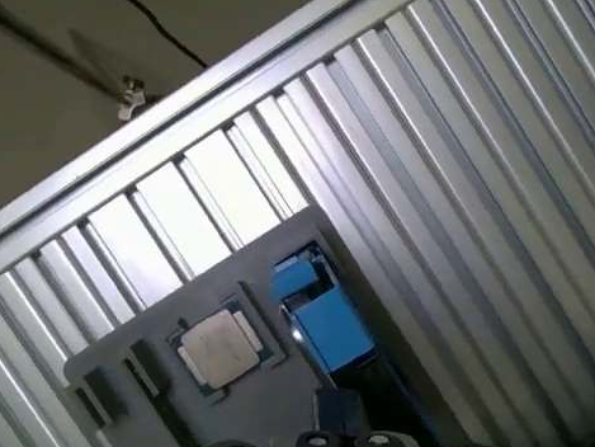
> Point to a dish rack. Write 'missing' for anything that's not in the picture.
missing
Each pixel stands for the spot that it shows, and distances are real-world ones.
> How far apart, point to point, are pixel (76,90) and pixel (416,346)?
Somewhere around 100.3 cm.
